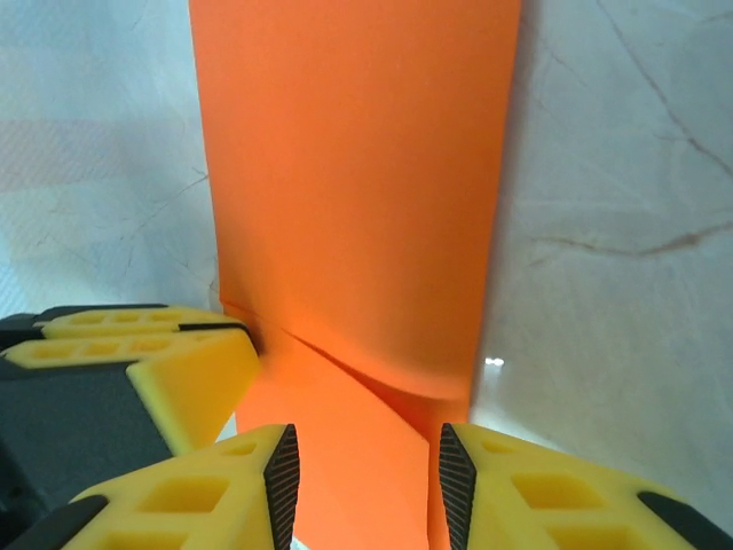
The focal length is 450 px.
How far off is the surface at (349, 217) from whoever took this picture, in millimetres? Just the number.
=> 110
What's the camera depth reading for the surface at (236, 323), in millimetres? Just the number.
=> 147
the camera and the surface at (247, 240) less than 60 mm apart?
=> no
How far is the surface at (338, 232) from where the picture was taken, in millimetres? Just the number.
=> 113
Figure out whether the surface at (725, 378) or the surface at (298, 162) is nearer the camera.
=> surface at (725, 378)
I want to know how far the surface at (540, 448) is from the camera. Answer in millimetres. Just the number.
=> 75
